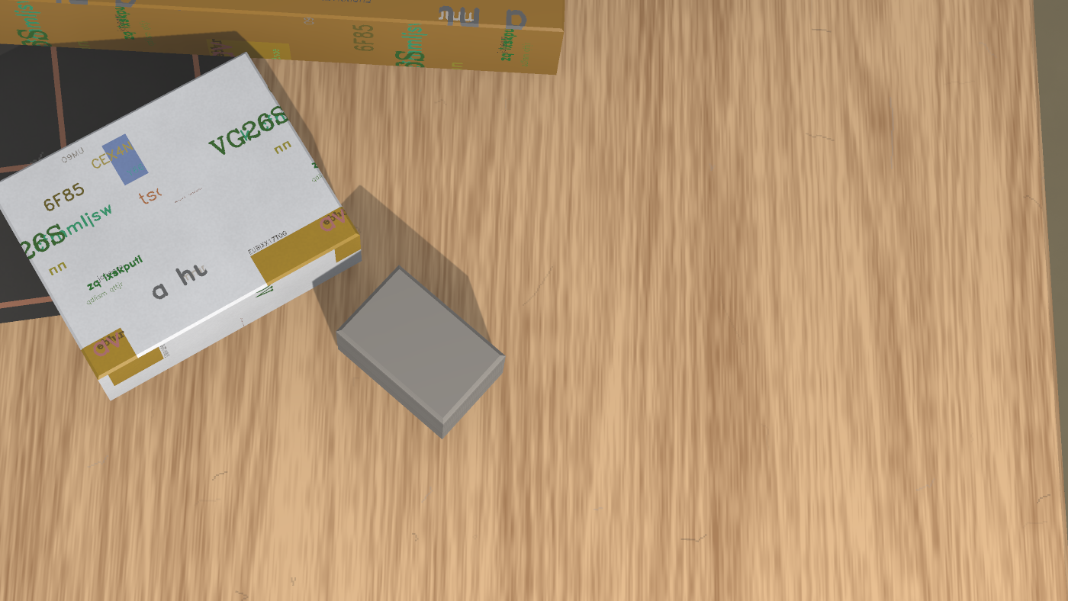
Find the distance between the box near (178, 224) and the block near (420, 351). Answer: 8.2 cm
What depth would a depth sensor at the camera report for the spot at pixel (227, 457)? Answer: The camera is 59.9 cm from the spot at pixel (227, 457).
depth of the block near (420, 351) Answer: Close to 59.0 cm.
If I'm looking through this camera, how far away is the box near (178, 224)? Answer: Estimated at 59.1 cm.
What distance separates the spot at pixel (287, 161) from the camera? Answer: The spot at pixel (287, 161) sits about 59.9 cm away.
Checking: how far is the spot at pixel (603, 344) from my camera right now? Answer: Close to 61.7 cm.
What's the depth of the spot at pixel (207, 527) in this frame? Answer: Its depth is about 59.3 cm.
